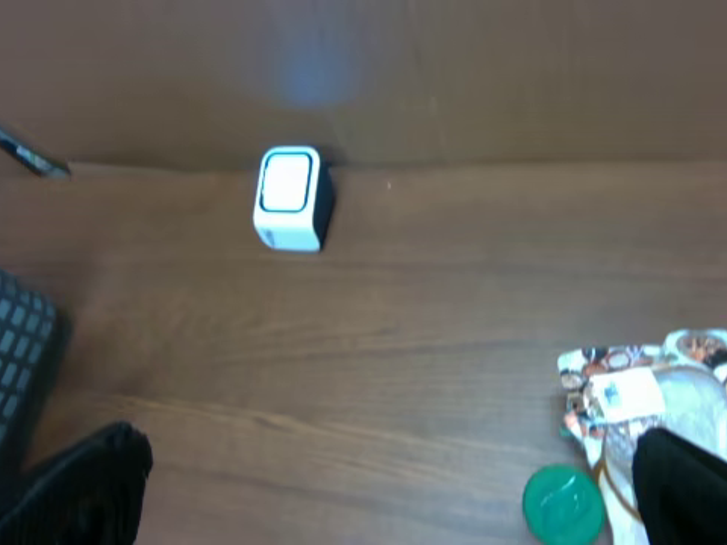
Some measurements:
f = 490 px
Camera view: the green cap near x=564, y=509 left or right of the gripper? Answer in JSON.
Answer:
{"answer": "right"}
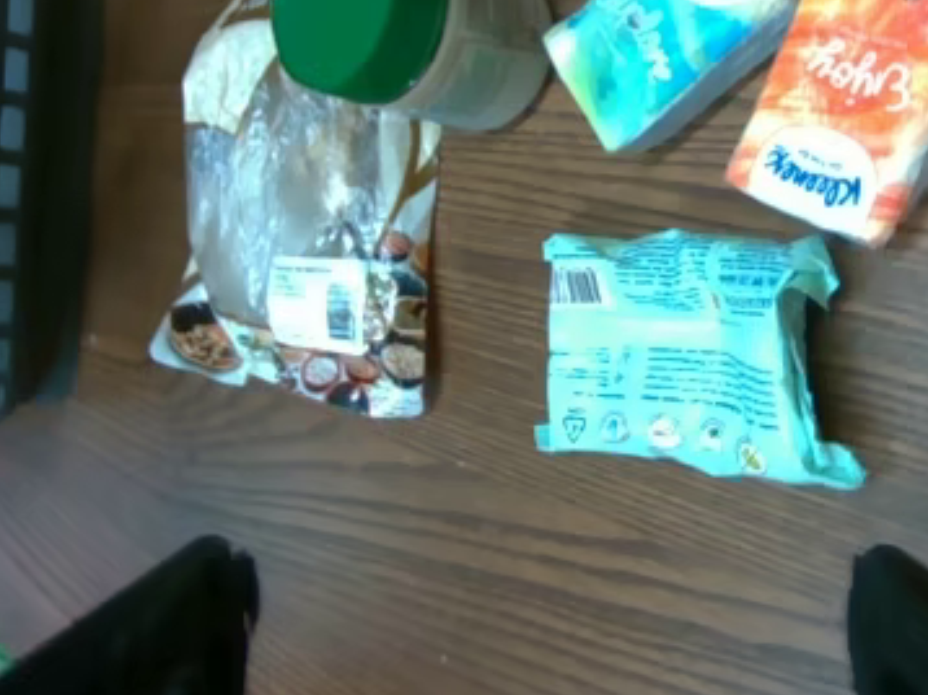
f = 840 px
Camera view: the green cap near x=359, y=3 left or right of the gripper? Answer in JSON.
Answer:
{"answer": "left"}
